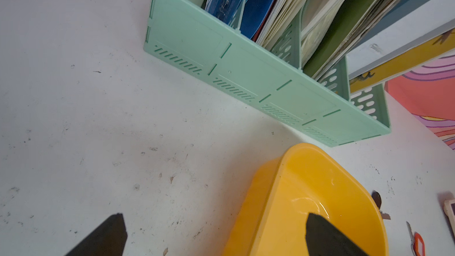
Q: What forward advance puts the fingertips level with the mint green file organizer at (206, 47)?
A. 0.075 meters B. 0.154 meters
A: B
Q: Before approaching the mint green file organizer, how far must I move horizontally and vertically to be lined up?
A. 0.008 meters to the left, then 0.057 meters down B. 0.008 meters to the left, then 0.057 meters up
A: B
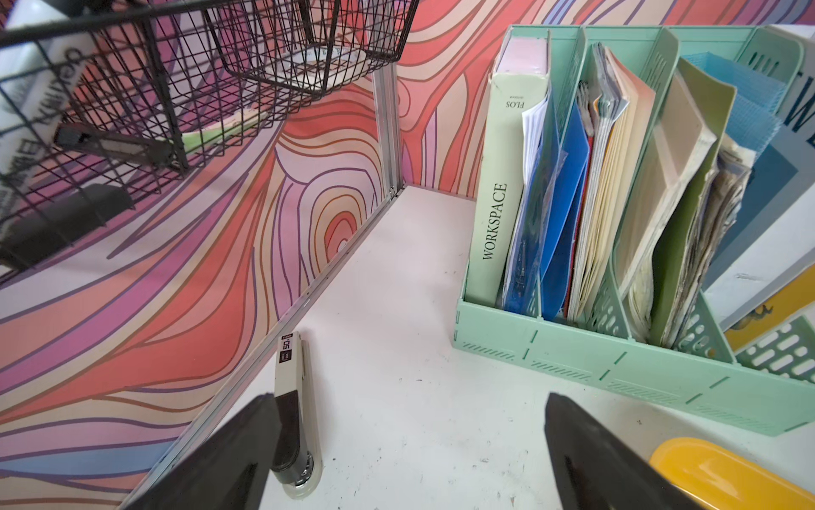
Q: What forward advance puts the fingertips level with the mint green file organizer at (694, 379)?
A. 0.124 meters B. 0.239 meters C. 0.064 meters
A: A
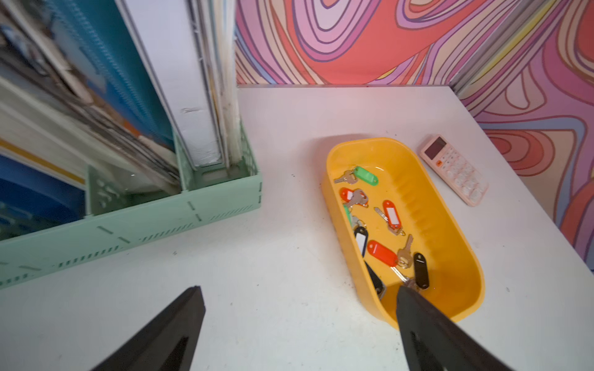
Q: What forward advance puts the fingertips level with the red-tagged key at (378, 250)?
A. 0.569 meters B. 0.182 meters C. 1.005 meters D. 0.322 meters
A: B
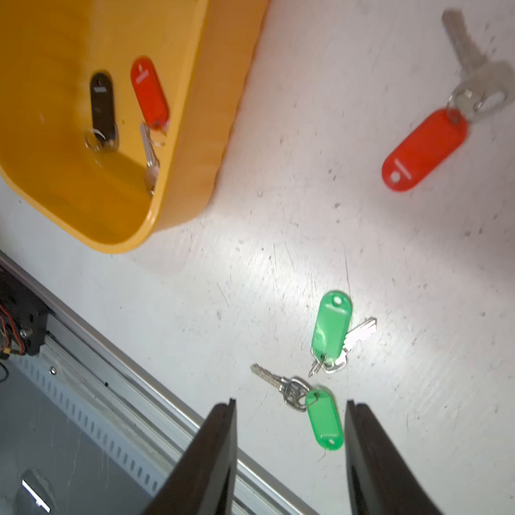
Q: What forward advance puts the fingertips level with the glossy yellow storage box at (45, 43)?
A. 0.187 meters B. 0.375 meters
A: A
